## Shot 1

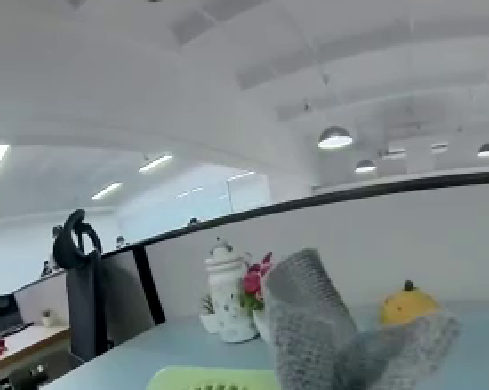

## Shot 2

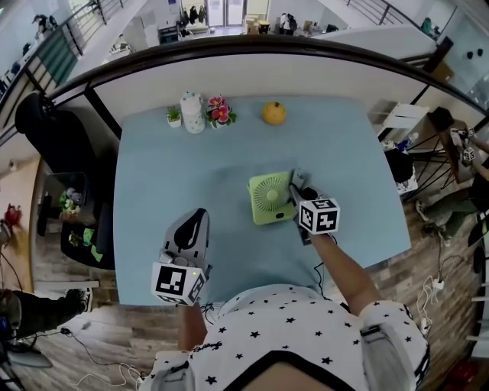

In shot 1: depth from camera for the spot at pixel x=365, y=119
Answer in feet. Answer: 18.6 ft.
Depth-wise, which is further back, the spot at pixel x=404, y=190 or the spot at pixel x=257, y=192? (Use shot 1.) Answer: The spot at pixel x=257, y=192.
